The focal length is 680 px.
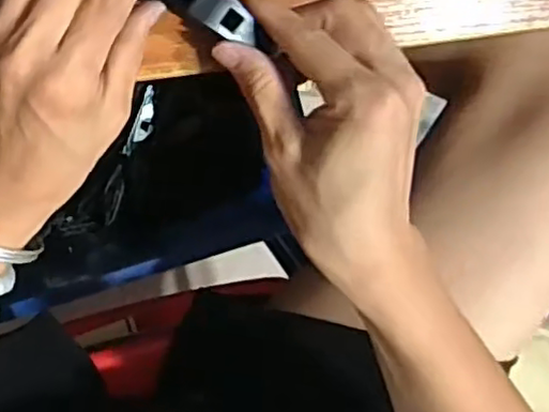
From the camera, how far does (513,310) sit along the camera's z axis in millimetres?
468

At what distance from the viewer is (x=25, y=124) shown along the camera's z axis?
249mm

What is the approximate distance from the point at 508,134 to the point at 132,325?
371 mm

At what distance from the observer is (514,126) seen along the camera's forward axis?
1.423 ft

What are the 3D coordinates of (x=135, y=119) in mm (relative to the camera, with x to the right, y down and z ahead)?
(-147, -91, 702)

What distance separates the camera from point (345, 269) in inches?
11.64

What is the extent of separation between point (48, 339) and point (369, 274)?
298 mm

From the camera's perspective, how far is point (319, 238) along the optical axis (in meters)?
0.291

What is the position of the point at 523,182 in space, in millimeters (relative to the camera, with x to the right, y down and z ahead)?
(136, -16, 438)

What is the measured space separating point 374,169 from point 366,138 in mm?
13

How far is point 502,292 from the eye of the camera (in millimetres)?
460

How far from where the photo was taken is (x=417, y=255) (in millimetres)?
316

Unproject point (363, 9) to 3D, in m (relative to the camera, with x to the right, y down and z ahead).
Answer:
(0.036, -0.084, 0.299)

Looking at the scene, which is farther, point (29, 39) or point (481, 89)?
point (481, 89)

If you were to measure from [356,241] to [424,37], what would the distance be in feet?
0.375

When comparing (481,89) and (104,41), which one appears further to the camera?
(481,89)

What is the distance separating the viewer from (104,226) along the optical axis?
69.3cm

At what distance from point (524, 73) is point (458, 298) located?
137 mm

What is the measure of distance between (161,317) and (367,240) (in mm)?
390

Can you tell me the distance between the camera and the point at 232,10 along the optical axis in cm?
28.9
